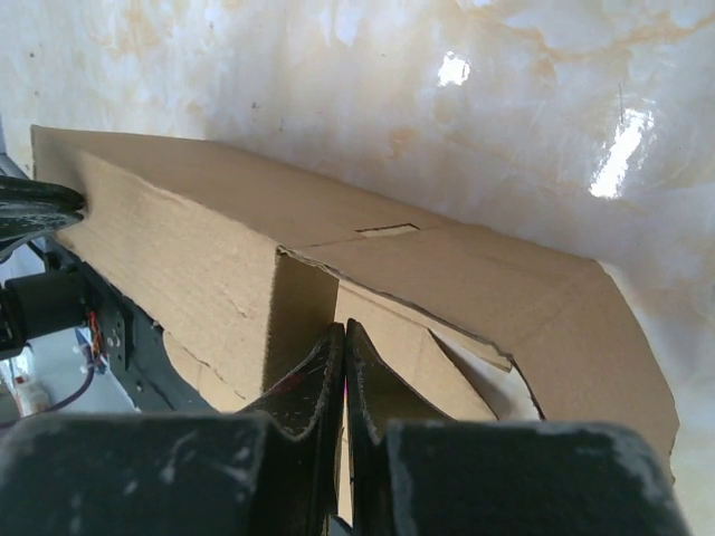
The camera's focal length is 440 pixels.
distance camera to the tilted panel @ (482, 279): 10.4 centimeters
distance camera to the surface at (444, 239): 13.4 centimeters
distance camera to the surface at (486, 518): 2.9 centimeters
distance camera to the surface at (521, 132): 14.8 centimeters
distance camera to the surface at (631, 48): 12.3 centimeters
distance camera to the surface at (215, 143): 25.1 centimeters
